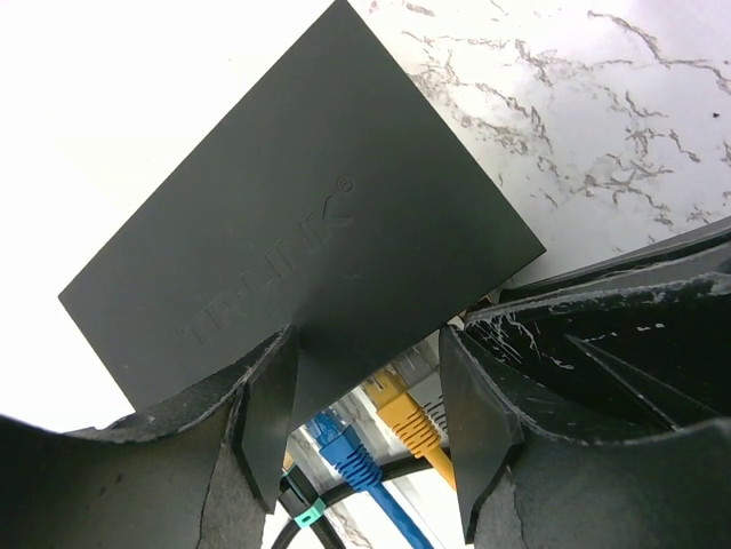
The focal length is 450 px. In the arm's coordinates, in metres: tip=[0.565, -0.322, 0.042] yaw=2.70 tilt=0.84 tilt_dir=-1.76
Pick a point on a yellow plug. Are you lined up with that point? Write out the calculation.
Yellow plug: at (396, 408)
Where the gripper would land if lowered vertically: (367, 332)
Offset right in the picture ≈ 0.008 m
Offset up in the picture ≈ -0.029 m
Picture right, in the arm's axes = (cos(yaw), sin(yaw)) = (cos(2.70), sin(2.70)) = (-0.904, 0.427)
Picture up, in the arm's axes = (-sin(yaw), cos(yaw)) = (-0.427, -0.904)
Move = offset right · picture right + offset up · picture up = 0.008 · (-0.904, 0.427) + (-0.029) · (-0.427, -0.904) = (0.005, 0.030) m
Goal = tip + move = (0.565, -0.322) + (0.005, 0.030) = (0.570, -0.292) m
Length of the move = √(0.005² + 0.030²) = 0.030 m
Lined up (within 0.02 m)? 0.030 ≥ 0.02, so no
